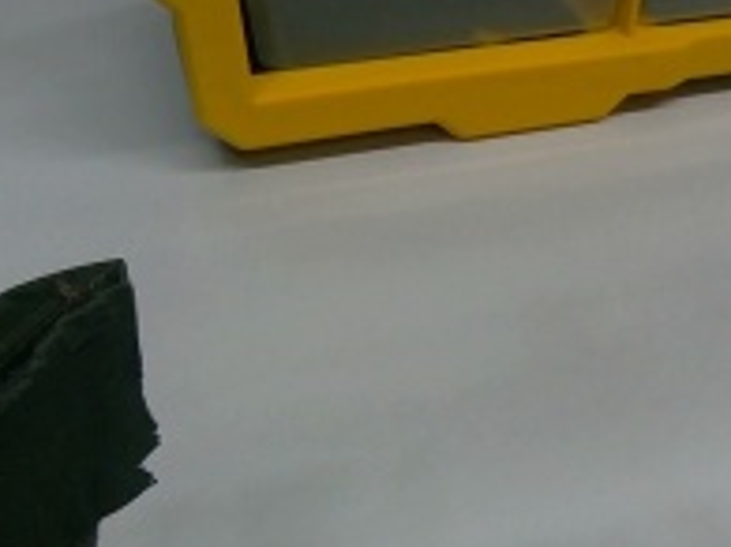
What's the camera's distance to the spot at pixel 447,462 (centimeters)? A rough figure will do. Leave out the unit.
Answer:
16
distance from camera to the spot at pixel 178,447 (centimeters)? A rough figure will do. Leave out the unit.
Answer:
17
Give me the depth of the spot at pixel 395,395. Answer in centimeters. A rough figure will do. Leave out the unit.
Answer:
18
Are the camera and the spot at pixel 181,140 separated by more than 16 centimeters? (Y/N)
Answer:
Y
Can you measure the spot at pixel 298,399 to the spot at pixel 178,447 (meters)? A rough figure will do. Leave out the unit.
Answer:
0.03
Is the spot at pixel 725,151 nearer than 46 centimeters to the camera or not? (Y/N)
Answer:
Y
